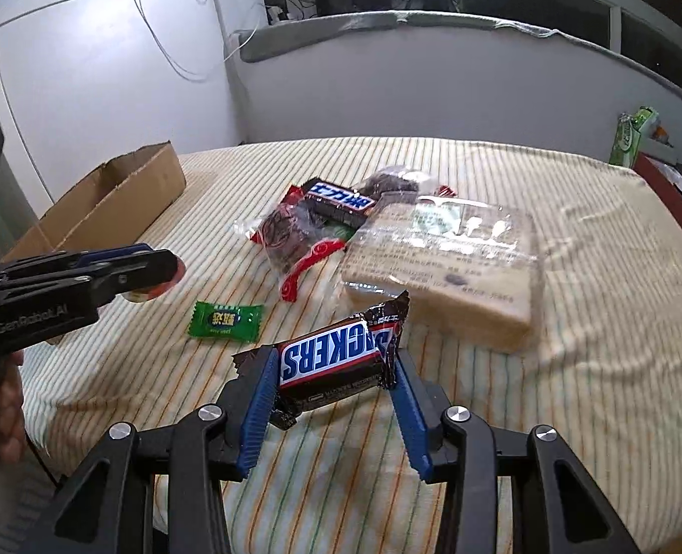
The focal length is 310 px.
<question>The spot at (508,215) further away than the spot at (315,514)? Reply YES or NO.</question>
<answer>YES</answer>
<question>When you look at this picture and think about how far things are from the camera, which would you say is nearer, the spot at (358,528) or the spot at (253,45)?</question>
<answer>spot at (358,528)</answer>
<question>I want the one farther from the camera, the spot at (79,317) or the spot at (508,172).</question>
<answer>spot at (508,172)</answer>
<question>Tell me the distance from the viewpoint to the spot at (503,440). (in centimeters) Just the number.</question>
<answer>6.5</answer>
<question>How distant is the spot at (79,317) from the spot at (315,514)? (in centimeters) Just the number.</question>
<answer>12.2</answer>
